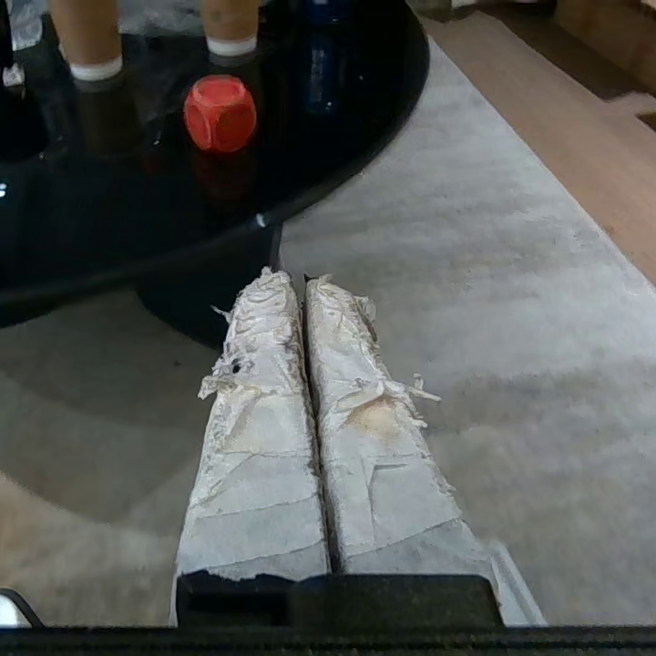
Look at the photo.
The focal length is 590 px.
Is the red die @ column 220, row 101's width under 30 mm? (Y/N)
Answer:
N.
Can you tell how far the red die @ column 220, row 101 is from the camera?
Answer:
513 mm.
